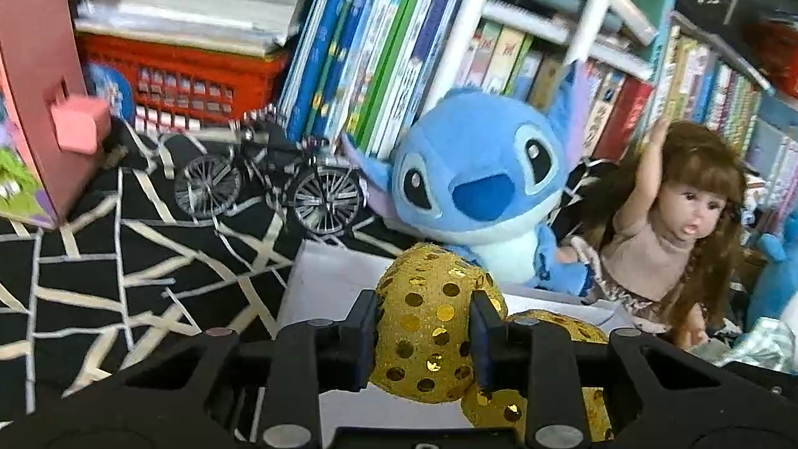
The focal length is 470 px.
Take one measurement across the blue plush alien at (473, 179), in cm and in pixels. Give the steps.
True size ≈ 17.3 cm
Endpoints: (367, 182), (566, 178)
Size in pixels = sqrt((566 - 367)^2 + (182 - 178)^2) = 199 px
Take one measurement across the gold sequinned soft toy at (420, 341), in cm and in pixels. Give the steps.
True size ≈ 4.7 cm
Endpoints: (394, 394), (462, 259)
Size in pixels = sqrt((462 - 394)^2 + (394 - 259)^2) = 151 px
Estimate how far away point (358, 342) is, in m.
0.10
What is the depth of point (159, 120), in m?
0.39
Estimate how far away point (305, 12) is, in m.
0.39
